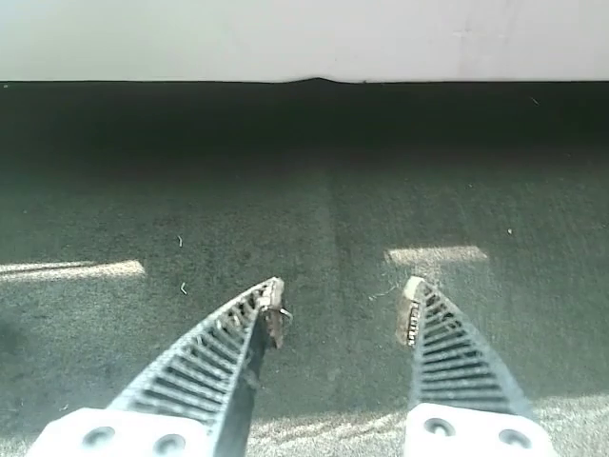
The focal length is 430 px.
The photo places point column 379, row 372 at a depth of 28.8 centimetres.
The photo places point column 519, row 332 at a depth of 30.6 centimetres.
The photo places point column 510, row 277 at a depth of 32.3 centimetres.
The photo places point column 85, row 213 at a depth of 32.0 centimetres.
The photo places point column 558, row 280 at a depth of 32.5 centimetres.
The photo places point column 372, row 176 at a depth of 34.9 centimetres.
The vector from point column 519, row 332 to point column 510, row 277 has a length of 4.1 centimetres.
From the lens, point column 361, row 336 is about 29.6 centimetres away.
